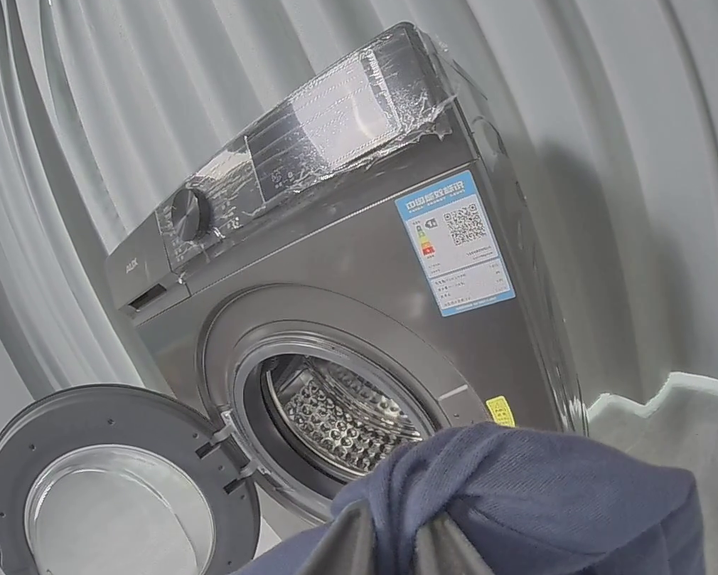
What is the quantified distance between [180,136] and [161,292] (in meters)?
0.800

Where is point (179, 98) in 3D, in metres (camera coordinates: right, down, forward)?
(-0.569, -0.595, 1.041)

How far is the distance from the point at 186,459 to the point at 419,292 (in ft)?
1.483

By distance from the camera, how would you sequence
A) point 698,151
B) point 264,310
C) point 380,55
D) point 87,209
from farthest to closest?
point 87,209
point 698,151
point 264,310
point 380,55

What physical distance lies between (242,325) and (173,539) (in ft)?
1.266

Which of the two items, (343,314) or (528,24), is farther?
(528,24)

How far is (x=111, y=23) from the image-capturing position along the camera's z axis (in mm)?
1021

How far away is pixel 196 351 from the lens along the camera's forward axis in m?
0.520

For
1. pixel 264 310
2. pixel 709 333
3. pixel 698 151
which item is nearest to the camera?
pixel 264 310

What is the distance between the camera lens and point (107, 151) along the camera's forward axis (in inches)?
47.76

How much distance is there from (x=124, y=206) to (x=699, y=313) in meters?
1.853

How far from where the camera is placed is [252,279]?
0.406 meters

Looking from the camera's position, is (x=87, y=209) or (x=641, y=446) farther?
(x=87, y=209)

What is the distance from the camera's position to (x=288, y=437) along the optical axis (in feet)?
1.967

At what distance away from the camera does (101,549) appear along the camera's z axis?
1.421ft

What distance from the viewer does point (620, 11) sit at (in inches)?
21.49

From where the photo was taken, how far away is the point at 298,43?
88.5cm

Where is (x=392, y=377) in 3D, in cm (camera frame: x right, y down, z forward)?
(3.5, 9.5, 38.5)

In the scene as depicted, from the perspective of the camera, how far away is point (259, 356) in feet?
1.502

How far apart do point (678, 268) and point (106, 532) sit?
1.258 metres

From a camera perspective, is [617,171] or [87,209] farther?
[87,209]

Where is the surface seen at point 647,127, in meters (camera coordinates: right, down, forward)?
(0.614, -0.358, 0.628)

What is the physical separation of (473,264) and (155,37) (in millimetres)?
1294
